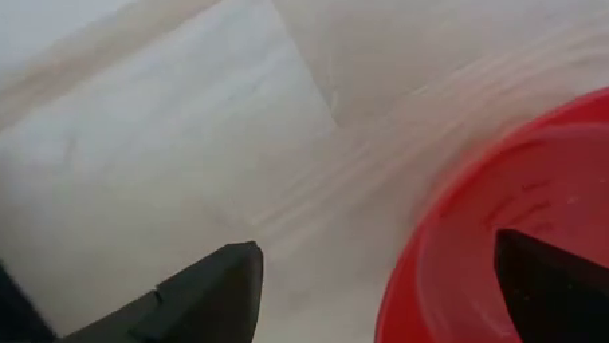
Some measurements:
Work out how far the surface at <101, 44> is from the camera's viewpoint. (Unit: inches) 5.1
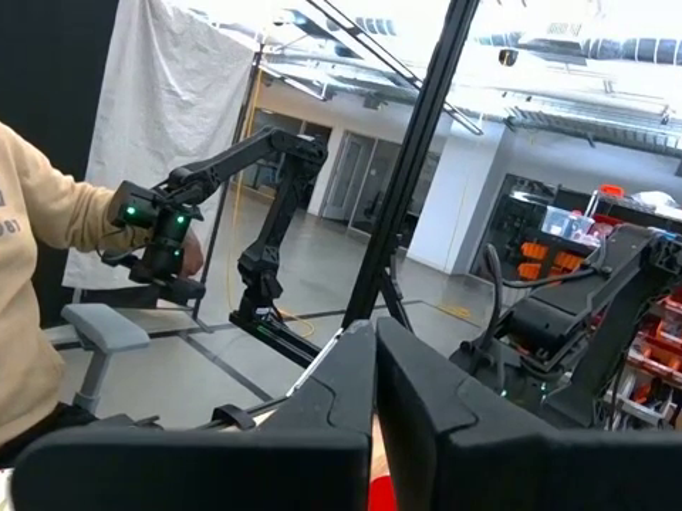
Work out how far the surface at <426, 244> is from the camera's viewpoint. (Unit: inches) 226.7
